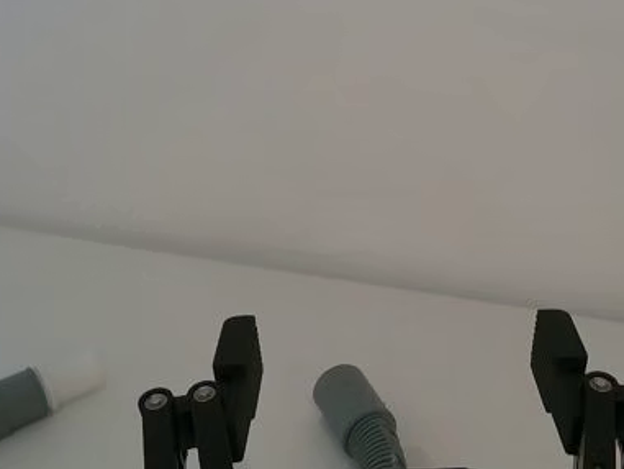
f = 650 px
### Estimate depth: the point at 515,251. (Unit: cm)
40.9

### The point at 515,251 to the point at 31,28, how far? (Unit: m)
0.345

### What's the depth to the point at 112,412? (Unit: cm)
33.3

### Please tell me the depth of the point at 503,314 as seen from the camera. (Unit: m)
0.403

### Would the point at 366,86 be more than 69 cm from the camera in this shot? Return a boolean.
False

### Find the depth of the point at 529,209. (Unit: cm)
39.0

